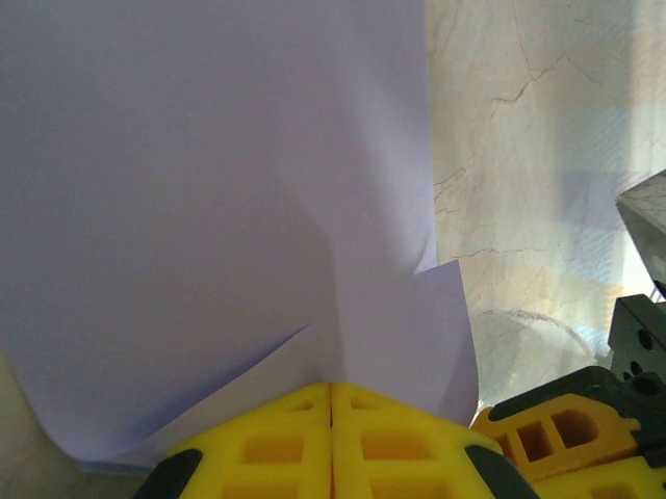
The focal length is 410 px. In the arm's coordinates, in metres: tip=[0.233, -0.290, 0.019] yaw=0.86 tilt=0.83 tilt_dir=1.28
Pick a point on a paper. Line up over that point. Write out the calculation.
Paper: at (215, 174)
Going straight down, the gripper lands at: (321, 401)
Gap right in the image ≈ -0.026 m
Gap up in the image ≈ 0.052 m
Image right, in the arm's axes = (cos(yaw), sin(yaw)) = (cos(0.86), sin(0.86)) = (0.652, 0.758)
Image up, in the arm's axes = (-sin(yaw), cos(yaw)) = (-0.758, 0.652)
Move = gap right * image right + gap up * image up = -0.026 * (0.652, 0.758) + 0.052 * (-0.758, 0.652) = (-0.056, 0.014) m
Goal = tip + move = (0.233, -0.290) + (-0.056, 0.014) = (0.177, -0.276) m
Distance to move = sqrt((-0.056)^2 + 0.014^2) = 0.058 m
Lined up before the move (within 0.02 m)? 0.058 >= 0.02, so no
